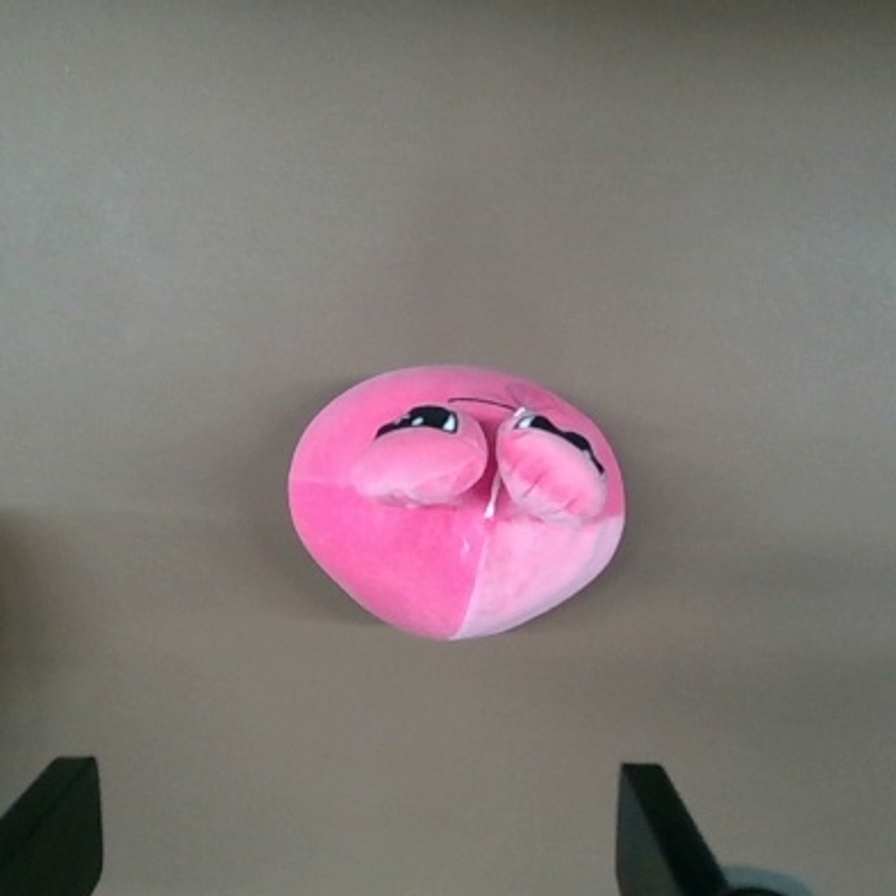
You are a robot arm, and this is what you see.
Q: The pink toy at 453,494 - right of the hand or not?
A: yes
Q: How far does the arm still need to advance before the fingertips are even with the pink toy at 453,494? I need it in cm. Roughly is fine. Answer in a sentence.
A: Counting only the direction the gripper points, the pink toy at 453,494 is ahead of the jaw tips by 22 cm.
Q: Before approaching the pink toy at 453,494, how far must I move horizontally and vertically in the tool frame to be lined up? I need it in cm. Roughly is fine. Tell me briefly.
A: Move 2 cm to the right and 2 cm up.
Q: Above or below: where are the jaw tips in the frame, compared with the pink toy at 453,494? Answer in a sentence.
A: The jaw tips appear below the pink toy at 453,494 in the frame.
